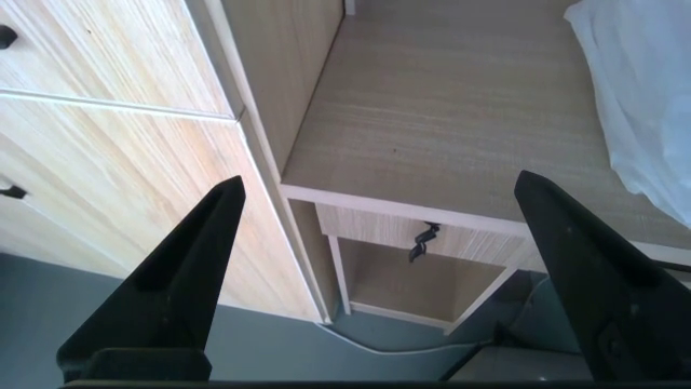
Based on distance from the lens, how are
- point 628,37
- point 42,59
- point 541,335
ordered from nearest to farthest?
point 42,59
point 628,37
point 541,335

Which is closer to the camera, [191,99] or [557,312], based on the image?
[191,99]

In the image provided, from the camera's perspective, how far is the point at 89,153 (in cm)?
36.8

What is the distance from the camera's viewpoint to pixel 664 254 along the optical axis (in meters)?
0.339

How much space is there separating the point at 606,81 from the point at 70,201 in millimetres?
698

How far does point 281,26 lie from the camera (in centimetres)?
31.1

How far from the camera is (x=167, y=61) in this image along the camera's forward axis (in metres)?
0.242

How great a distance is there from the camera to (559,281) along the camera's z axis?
10.1 centimetres

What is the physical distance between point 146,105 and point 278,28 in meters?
0.129

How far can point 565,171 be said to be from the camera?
0.372m

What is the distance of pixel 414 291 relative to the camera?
34.85 inches

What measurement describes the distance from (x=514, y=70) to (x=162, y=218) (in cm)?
50.9

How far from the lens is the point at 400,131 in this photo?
16.01 inches

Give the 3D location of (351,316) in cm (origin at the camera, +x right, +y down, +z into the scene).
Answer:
(1.7, 32.8, 98.2)

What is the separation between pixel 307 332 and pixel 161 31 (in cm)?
88.3

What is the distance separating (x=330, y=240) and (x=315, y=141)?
0.658 feet

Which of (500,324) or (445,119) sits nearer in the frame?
(445,119)

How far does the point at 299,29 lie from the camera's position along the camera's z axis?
356 millimetres

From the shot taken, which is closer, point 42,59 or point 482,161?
point 42,59

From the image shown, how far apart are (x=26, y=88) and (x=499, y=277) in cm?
61.2

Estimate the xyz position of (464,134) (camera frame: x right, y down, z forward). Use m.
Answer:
(0.137, -0.074, 0.401)

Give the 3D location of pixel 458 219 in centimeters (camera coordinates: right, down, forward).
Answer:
(11.7, 2.2, 36.4)

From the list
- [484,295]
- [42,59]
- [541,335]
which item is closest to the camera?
[42,59]
